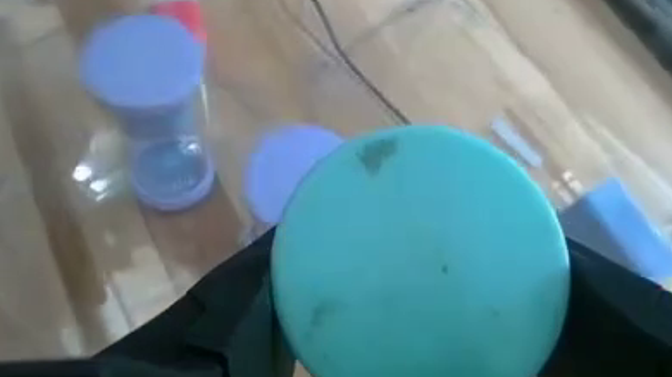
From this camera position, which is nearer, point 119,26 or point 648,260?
point 119,26

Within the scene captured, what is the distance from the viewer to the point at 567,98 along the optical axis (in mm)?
362

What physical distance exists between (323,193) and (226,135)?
0.243 m

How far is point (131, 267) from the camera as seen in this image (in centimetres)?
28.0

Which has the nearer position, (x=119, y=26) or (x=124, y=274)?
(x=119, y=26)

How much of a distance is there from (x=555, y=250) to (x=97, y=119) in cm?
28.6

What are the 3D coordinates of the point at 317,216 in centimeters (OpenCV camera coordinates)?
(-0.3, 0.4, 8.3)

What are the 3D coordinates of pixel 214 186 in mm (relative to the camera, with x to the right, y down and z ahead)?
(-64, -1, 302)

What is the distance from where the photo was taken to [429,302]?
0.260ft

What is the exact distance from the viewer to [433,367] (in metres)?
0.078

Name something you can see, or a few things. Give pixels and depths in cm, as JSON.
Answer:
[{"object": "teal-capped cylinder", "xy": [423, 272], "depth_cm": 8.0}]

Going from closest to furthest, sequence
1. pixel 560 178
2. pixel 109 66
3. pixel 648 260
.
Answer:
pixel 109 66 < pixel 648 260 < pixel 560 178

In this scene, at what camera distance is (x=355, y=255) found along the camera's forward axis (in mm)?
81

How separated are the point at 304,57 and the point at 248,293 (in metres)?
0.288

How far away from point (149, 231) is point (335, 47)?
0.160 m

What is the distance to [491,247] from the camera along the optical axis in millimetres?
80

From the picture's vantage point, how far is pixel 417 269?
0.263 feet

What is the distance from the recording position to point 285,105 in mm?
330
